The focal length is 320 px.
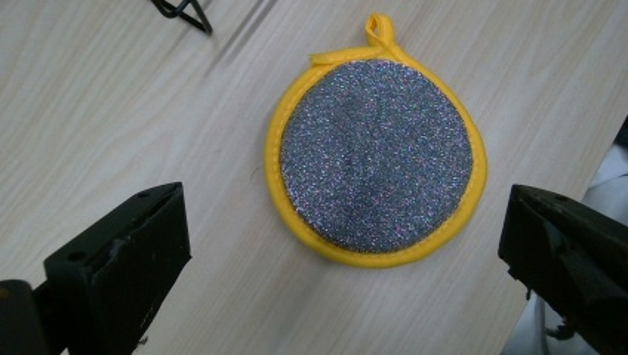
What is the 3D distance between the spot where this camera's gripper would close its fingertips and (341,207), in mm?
60

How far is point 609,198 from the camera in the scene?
235 millimetres

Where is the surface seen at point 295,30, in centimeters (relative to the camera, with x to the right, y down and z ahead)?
(-1.2, -9.7, 21.0)

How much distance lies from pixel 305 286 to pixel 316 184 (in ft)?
0.20

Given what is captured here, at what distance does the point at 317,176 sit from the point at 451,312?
11.2 centimetres

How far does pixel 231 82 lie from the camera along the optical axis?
205mm

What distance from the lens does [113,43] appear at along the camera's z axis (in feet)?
0.68

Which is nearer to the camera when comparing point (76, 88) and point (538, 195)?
point (538, 195)

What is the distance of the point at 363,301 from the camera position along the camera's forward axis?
0.615ft

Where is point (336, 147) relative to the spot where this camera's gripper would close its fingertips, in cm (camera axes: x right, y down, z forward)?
(0.3, -2.4, 6.1)

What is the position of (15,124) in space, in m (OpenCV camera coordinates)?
(-0.187, -0.033, 0.199)

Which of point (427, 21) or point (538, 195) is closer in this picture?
point (538, 195)

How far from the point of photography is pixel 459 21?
0.697 feet

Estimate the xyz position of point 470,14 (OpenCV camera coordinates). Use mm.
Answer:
(104, -110, 213)

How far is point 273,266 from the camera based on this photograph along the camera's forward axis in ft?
0.62

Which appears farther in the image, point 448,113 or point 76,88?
point 76,88

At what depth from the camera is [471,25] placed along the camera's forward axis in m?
0.21

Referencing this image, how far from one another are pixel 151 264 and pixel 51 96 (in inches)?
7.75

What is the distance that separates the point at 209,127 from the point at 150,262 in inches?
5.55

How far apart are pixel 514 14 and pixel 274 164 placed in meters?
0.19

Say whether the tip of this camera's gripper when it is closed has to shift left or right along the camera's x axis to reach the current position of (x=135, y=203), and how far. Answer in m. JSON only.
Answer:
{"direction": "left", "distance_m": 0.053}

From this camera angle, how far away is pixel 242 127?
201mm

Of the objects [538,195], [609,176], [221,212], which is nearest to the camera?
[538,195]

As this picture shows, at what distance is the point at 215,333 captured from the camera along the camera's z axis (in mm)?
184

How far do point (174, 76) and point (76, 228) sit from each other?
110mm

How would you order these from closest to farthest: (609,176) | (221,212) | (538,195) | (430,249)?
(538,195) < (430,249) < (221,212) < (609,176)

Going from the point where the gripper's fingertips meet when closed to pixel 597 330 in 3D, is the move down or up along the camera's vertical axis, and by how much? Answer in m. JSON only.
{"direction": "down", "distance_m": 0.023}
